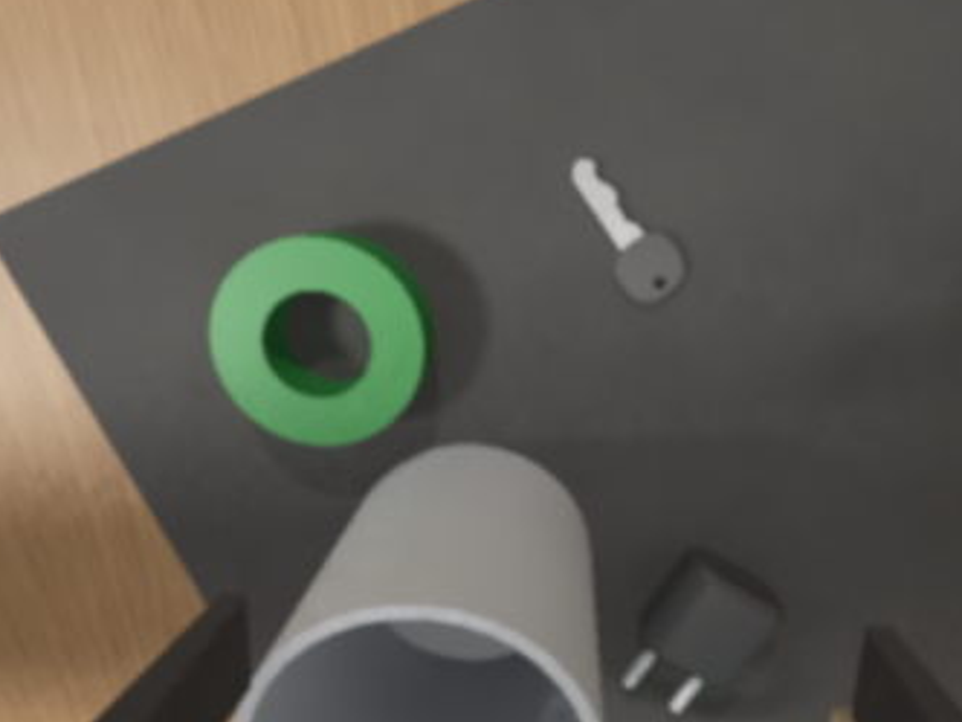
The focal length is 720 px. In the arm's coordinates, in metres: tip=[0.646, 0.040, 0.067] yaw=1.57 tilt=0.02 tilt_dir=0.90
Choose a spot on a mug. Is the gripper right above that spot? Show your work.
Mug: at (438, 711)
Where the gripper would land: (557, 408)
Error right in the picture ≈ -0.033 m
Error up in the picture ≈ -0.090 m
Picture right, in the arm's axes = (cos(yaw), sin(yaw)) = (cos(1.57), sin(1.57)) = (0.001, 1.000)
Picture up, in the arm's axes = (-sin(yaw), cos(yaw)) = (-1.000, 0.001)
Move = error right · picture right + error up · picture up = -0.033 · (0.001, 1.000) + (-0.090) · (-1.000, 0.001) = (0.090, -0.033) m
Target = tip + move = (0.646, 0.040) + (0.090, -0.033) = (0.736, 0.007) m
Distance to move = √(0.090² + (-0.033)²) = 0.096 m
Lined up (within 0.02 m)? 0.096 ≥ 0.02, so no
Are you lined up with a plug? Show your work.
Plug: at (708, 624)
Where the gripper would land: (557, 408)
Error right in the picture ≈ 0.050 m
Error up in the picture ≈ -0.061 m
Picture right, in the arm's axes = (cos(yaw), sin(yaw)) = (cos(1.57), sin(1.57)) = (0.001, 1.000)
Picture up, in the arm's axes = (-sin(yaw), cos(yaw)) = (-1.000, 0.001)
Move = error right · picture right + error up · picture up = 0.050 · (0.001, 1.000) + (-0.061) · (-1.000, 0.001) = (0.061, 0.050) m
Target = tip + move = (0.646, 0.040) + (0.061, 0.050) = (0.707, 0.090) m
Distance to move = √(0.061² + 0.050²) = 0.079 m
Lined up (within 0.02 m)? 0.079 ≥ 0.02, so no
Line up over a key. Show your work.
Key: at (633, 245)
Where the gripper would land: (557, 408)
Error right in the picture ≈ 0.020 m
Error up in the picture ≈ 0.053 m
Picture right, in the arm's axes = (cos(yaw), sin(yaw)) = (cos(1.57), sin(1.57)) = (0.001, 1.000)
Picture up, in the arm's axes = (-sin(yaw), cos(yaw)) = (-1.000, 0.001)
Move = error right · picture right + error up · picture up = 0.020 · (0.001, 1.000) + 0.053 · (-1.000, 0.001) = (-0.053, 0.020) m
Target = tip + move = (0.646, 0.040) + (-0.053, 0.020) = (0.593, 0.060) m
Distance to move = √((-0.053)² + 0.020²) = 0.057 m
Lined up before moving (within 0.02 m)? 0.057 ≥ 0.02, so no
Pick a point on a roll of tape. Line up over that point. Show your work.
Roll of tape: at (276, 366)
Where the gripper would land: (557, 408)
Error right in the picture ≈ -0.084 m
Error up in the picture ≈ 0.014 m
Picture right, in the arm's axes = (cos(yaw), sin(yaw)) = (cos(1.57), sin(1.57)) = (0.001, 1.000)
Picture up, in the arm's axes = (-sin(yaw), cos(yaw)) = (-1.000, 0.001)
Move = error right · picture right + error up · picture up = -0.084 · (0.001, 1.000) + 0.014 · (-1.000, 0.001) = (-0.014, -0.084) m
Target = tip + move = (0.646, 0.040) + (-0.014, -0.084) = (0.632, -0.044) m
Distance to move = √((-0.014)² + (-0.084)²) = 0.085 m
Lined up before moving (within 0.02 m)? 0.085 ≥ 0.02, so no
